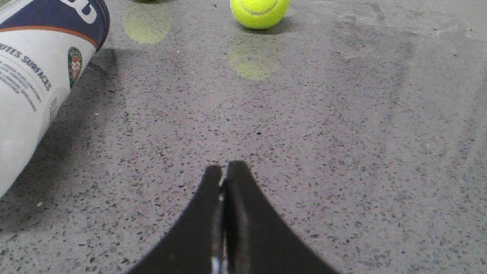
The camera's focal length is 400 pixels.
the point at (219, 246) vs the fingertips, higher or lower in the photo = lower
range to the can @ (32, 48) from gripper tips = 177 millimeters
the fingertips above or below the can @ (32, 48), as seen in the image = below
